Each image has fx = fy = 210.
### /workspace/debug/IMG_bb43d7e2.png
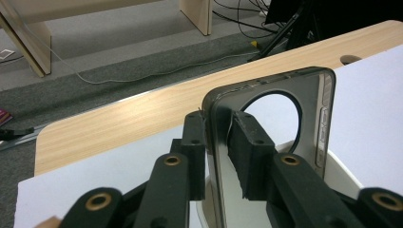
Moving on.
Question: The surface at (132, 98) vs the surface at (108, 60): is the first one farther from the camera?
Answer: no

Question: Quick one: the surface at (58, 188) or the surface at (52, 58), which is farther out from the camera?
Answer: the surface at (52, 58)

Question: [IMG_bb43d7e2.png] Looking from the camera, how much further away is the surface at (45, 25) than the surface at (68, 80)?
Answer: about 0.33 m

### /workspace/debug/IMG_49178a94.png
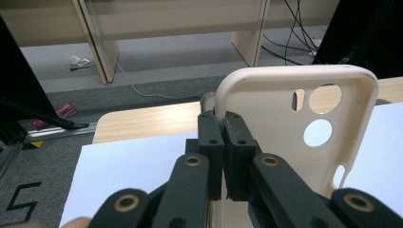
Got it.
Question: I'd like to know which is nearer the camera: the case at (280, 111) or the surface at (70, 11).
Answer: the case at (280, 111)

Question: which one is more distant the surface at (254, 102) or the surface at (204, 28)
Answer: the surface at (204, 28)

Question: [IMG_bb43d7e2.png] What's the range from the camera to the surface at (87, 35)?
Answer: about 1.71 m

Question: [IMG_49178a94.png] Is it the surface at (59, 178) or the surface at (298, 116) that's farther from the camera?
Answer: the surface at (59, 178)

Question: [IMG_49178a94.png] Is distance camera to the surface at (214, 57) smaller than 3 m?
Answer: yes

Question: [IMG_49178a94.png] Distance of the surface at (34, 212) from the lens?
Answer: about 0.88 m

